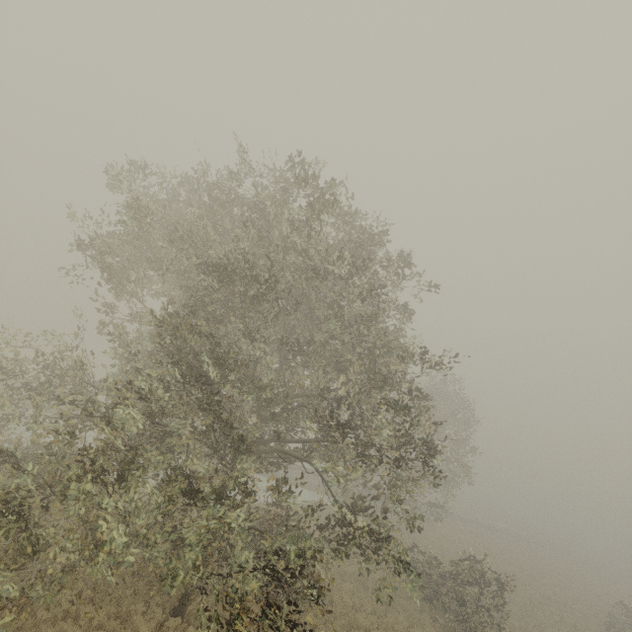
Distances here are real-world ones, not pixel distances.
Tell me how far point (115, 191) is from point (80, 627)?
41.6 ft

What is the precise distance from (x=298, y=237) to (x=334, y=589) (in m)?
16.3

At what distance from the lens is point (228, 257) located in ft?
28.8

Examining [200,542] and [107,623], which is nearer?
[200,542]

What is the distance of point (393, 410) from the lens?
8883 mm

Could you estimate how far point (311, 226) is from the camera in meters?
8.81

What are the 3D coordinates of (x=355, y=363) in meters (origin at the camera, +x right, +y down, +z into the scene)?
(1.24, 1.52, 10.04)

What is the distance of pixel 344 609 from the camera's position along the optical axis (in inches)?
527

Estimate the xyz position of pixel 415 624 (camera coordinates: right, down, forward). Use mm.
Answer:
(4497, 13985, 14320)

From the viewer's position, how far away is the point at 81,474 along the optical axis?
286 inches

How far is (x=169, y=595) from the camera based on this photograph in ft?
33.7

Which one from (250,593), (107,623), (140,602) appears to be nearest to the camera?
(107,623)

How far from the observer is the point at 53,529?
8055 millimetres

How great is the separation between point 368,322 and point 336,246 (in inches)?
125

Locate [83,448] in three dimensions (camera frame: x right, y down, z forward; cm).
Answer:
(-611, 349, 830)

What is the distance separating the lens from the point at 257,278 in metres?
8.72

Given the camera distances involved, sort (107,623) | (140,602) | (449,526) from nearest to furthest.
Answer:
(107,623), (140,602), (449,526)

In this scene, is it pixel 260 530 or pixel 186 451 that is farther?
pixel 260 530

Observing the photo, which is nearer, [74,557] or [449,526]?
[74,557]
